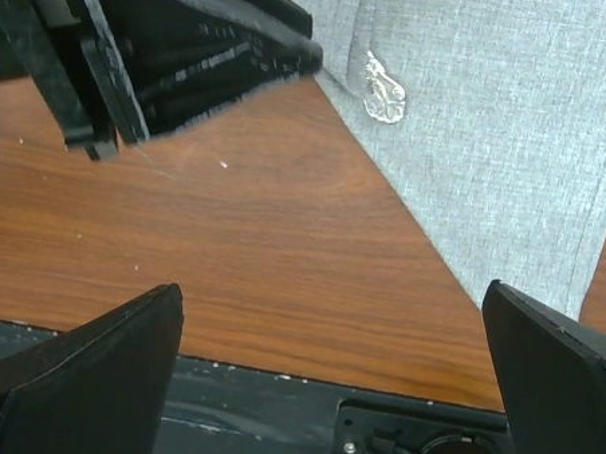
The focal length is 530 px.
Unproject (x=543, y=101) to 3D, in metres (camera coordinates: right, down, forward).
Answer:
(0.147, -0.077, 0.313)

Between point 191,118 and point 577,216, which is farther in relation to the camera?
point 577,216

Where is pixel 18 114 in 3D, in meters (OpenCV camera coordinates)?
(-0.201, -0.080, 0.384)

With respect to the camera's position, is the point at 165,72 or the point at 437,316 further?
the point at 437,316

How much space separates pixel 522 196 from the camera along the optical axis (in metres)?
0.34

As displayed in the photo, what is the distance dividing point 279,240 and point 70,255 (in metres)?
0.17

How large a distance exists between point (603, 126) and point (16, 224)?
0.42m

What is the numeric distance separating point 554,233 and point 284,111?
0.642ft

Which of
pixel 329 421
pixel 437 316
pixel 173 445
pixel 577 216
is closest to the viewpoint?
pixel 577 216

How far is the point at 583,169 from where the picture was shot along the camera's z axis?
322mm

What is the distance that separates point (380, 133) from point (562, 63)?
11.6cm

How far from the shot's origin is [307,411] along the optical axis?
16.64 inches

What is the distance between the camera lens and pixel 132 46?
0.602ft

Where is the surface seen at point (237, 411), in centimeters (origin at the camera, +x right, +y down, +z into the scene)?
(-5.3, 15.2, 43.4)

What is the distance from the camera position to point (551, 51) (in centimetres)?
30.4

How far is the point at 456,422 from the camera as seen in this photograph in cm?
39.8

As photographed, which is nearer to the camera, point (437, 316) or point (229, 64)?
point (229, 64)

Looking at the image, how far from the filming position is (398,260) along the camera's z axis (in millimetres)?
368

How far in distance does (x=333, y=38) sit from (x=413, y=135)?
0.08 metres

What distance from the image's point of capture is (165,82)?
0.645 ft

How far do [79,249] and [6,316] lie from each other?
0.10m

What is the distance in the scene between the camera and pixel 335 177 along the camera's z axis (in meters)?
0.36

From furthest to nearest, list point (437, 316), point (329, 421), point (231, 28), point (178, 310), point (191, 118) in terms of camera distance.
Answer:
point (329, 421) > point (437, 316) > point (191, 118) > point (231, 28) > point (178, 310)
